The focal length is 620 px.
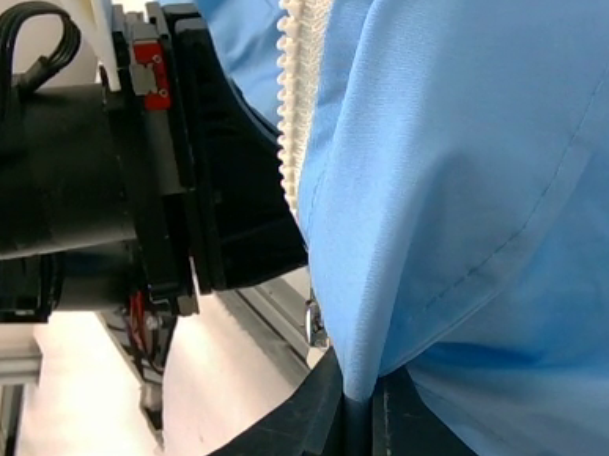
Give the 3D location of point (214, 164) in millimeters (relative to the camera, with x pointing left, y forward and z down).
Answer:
(32, 234, -23)

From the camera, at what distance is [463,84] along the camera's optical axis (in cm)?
13.2

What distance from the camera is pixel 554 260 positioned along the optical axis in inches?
5.85

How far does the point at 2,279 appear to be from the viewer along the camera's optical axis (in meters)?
0.448

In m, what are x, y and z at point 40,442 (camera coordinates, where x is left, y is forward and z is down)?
(0.338, 0.819, 0.277)

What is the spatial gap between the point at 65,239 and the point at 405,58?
0.151 m

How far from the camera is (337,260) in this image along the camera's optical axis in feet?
0.439

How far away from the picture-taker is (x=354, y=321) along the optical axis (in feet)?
0.396

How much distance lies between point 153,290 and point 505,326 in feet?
0.436

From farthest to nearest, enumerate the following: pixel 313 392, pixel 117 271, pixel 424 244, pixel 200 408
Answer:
pixel 117 271
pixel 200 408
pixel 424 244
pixel 313 392

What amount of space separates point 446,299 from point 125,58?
0.130 metres

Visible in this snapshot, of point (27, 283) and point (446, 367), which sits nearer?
point (446, 367)

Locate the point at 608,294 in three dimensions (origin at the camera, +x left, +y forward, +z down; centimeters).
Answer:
(-7.9, 15.2, 1.7)

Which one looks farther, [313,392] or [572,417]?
[572,417]

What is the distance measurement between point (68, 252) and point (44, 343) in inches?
15.11

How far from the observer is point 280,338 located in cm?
35.5

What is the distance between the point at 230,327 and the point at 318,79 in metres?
0.271

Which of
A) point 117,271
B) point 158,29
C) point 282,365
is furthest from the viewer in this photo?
point 117,271

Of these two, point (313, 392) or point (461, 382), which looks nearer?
point (313, 392)

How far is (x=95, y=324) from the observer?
0.644 meters

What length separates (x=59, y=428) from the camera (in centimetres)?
74.0

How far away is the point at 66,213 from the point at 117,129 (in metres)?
0.037

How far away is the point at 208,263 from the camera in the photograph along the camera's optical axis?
9.49 inches
